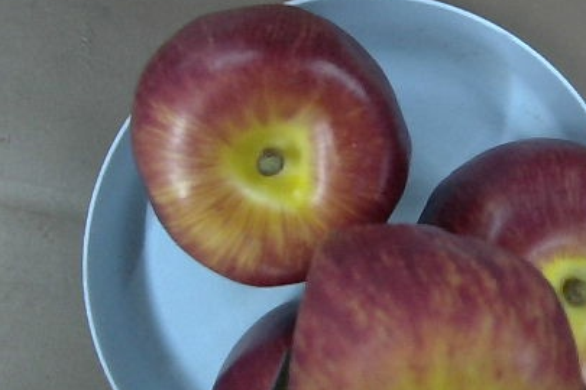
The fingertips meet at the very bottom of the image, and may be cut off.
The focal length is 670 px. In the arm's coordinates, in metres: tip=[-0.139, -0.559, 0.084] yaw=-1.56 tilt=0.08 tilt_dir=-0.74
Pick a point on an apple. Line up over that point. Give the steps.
Apple: at (271, 140)
Where the gripper would land: (394, 294)
Error right in the picture ≈ -0.035 m
Error up in the picture ≈ 0.059 m
Picture right, in the arm's axes = (cos(yaw), sin(yaw)) = (cos(-1.56), sin(-1.56)) = (0.011, -1.000)
Picture up, in the arm's axes = (-sin(yaw), cos(yaw)) = (1.000, 0.011)
Move = error right * picture right + error up * picture up = -0.035 * (0.011, -1.000) + 0.059 * (1.000, 0.011) = (0.059, 0.036) m
Target = tip + move = (-0.139, -0.559) + (0.059, 0.036) = (-0.080, -0.523) m
Length of the move = sqrt(0.059^2 + 0.036^2) = 0.069 m
Lined up before moving (within 0.02 m)? 0.069 >= 0.02, so no
